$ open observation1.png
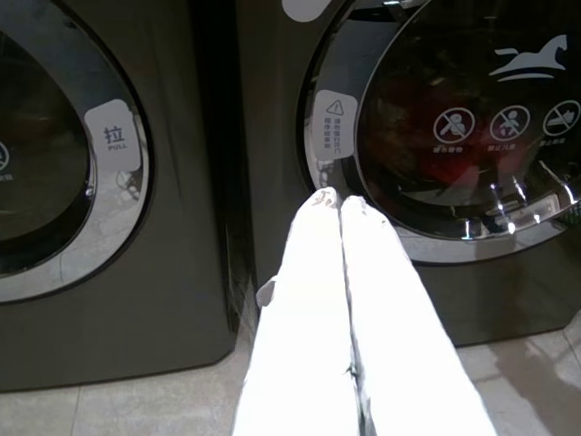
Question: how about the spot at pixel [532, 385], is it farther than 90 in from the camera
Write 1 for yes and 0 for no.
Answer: 0

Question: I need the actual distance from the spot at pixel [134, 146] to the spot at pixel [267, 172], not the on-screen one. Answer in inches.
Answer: 7.0

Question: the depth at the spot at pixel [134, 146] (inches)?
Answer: 27.1

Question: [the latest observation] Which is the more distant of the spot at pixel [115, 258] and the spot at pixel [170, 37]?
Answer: spot at pixel [115, 258]

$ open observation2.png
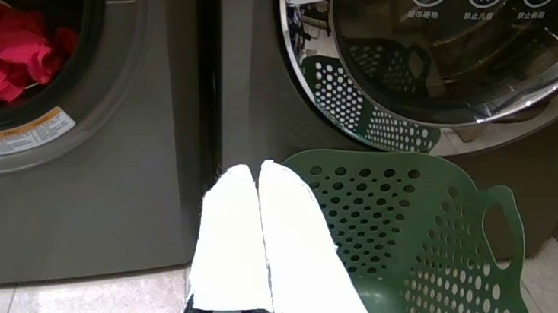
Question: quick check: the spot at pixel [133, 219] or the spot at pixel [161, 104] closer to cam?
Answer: spot at pixel [161, 104]

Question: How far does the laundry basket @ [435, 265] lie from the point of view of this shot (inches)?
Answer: 32.4

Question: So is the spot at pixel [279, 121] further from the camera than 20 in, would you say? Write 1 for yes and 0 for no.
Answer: 1

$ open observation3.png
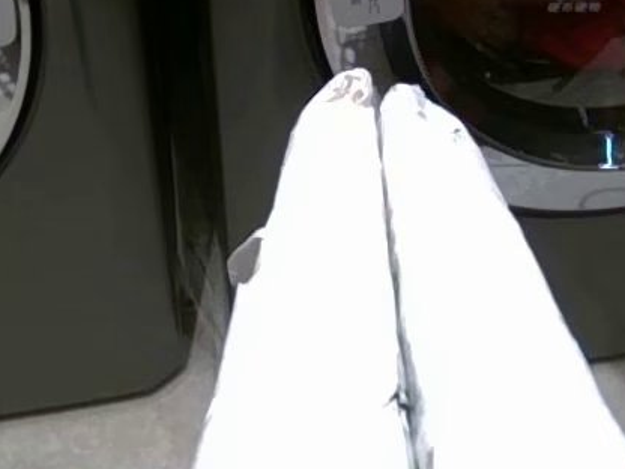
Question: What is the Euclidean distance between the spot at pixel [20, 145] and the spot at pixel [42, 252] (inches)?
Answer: 5.3

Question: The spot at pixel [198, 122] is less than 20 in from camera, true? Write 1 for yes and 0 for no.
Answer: 0

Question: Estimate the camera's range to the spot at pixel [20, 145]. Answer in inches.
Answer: 30.5

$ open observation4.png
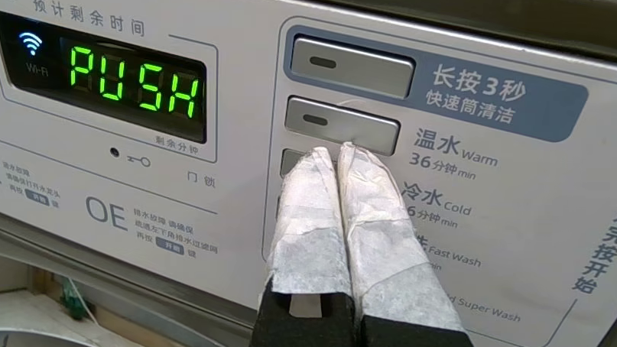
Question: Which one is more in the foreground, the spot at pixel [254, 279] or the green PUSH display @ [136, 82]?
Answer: green PUSH display @ [136, 82]

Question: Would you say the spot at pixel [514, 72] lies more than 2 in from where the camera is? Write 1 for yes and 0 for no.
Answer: 1

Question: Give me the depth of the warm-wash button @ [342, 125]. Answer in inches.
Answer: 5.2

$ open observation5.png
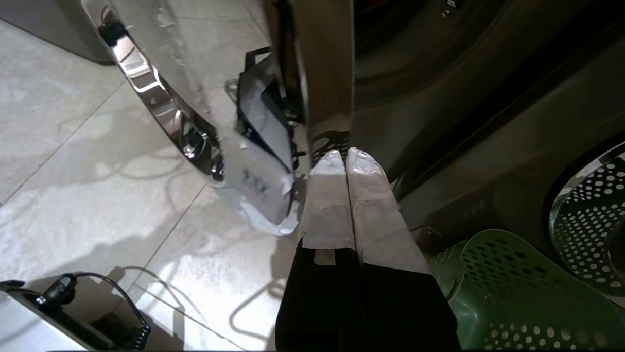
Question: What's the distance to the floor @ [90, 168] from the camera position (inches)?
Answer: 30.5

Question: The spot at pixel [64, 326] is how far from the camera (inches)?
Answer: 18.3

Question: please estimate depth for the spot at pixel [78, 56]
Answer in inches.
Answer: 34.2

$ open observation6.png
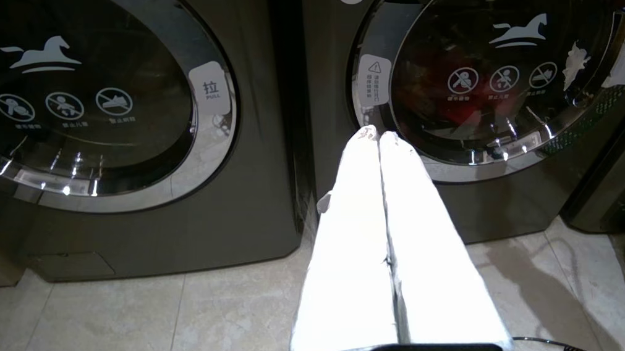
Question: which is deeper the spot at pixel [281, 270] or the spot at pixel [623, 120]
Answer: spot at pixel [281, 270]

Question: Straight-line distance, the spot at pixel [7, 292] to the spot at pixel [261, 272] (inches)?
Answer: 25.9

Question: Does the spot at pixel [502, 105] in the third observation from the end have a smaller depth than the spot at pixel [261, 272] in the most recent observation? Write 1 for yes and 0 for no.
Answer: 1

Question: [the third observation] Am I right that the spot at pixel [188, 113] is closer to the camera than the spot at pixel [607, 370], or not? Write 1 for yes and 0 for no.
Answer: 1

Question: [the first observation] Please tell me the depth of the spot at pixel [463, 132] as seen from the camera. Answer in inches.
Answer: 28.9

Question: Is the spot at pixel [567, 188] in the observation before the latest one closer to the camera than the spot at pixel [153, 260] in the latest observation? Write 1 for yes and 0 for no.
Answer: 1

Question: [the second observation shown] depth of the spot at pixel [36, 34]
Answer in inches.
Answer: 29.4

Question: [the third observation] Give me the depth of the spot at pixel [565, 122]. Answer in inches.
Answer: 33.1

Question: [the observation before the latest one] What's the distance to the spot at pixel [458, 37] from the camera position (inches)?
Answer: 13.2

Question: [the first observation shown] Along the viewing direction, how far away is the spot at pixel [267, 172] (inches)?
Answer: 29.7

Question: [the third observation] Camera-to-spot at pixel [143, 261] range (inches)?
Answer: 36.8

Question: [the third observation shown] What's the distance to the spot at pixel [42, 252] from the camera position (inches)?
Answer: 34.6

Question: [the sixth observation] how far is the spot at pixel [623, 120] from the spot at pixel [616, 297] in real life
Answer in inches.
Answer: 18.3

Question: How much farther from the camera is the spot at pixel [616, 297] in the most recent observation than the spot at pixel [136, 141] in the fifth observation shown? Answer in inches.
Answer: 6.5

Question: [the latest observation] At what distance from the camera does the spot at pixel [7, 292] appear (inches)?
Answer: 43.8

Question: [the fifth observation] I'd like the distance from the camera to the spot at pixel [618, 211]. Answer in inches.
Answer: 14.8

